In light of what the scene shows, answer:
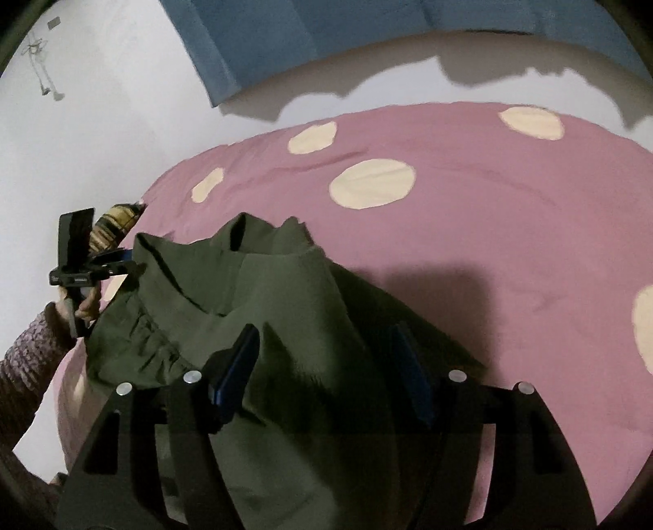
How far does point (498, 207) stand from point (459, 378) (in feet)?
0.598

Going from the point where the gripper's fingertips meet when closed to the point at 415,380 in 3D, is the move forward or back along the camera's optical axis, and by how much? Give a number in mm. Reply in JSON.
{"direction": "back", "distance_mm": 52}

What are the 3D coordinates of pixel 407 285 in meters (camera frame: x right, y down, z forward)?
(0.061, 0.016, 0.184)

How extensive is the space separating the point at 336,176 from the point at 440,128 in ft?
0.512

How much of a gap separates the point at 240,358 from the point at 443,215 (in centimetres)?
19.8

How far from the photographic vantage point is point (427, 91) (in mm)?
440

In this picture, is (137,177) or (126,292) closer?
(126,292)

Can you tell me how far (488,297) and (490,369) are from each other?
52 millimetres

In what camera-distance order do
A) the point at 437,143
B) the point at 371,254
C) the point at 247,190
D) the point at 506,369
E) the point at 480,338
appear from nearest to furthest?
1. the point at 506,369
2. the point at 480,338
3. the point at 371,254
4. the point at 437,143
5. the point at 247,190

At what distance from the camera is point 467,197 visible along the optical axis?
20.4 cm

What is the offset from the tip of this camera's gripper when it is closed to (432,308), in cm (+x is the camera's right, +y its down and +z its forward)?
(7.3, -0.6, 3.6)

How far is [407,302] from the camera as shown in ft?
0.578

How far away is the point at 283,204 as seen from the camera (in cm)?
32.1

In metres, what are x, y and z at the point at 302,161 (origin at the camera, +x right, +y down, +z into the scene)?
(-0.037, -0.161, 0.368)

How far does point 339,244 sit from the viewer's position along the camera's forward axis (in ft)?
0.786

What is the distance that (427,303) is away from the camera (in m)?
0.169

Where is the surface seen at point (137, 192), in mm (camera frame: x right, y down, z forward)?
(-945, -362, 961)

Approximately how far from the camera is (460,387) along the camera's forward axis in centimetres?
6.4

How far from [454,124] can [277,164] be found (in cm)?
28.7

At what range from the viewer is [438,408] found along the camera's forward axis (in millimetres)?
62

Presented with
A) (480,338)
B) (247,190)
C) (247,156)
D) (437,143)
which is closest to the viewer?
(480,338)

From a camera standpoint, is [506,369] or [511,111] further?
[511,111]

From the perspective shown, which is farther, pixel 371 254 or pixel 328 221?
pixel 328 221

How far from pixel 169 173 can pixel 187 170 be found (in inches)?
9.86

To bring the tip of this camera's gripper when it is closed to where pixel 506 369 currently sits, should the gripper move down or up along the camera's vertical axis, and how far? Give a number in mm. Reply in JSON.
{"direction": "down", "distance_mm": 29}

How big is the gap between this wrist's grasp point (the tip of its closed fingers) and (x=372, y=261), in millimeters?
99

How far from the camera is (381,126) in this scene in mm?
327
